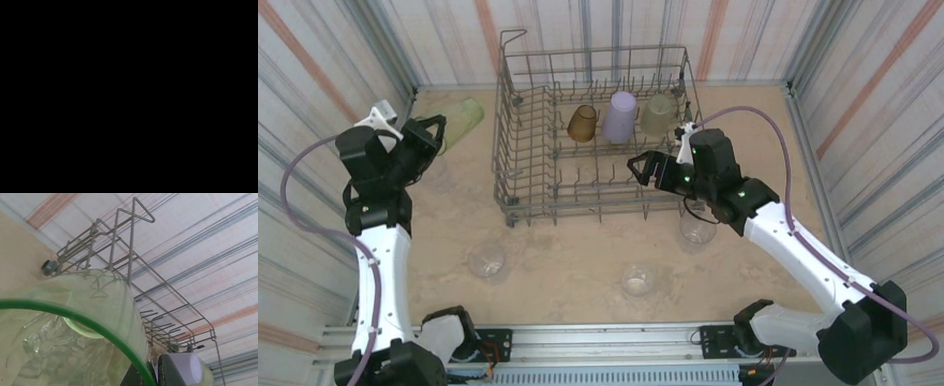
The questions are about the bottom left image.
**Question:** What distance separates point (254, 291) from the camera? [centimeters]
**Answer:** It's 68.1 cm away.

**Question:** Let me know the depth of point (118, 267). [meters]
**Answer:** Looks like 0.635 m.

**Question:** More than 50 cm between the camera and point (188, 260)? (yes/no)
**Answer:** Yes.

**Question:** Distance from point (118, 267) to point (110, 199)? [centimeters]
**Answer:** Around 18.7 cm.

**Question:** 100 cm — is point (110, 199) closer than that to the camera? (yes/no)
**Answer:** Yes.

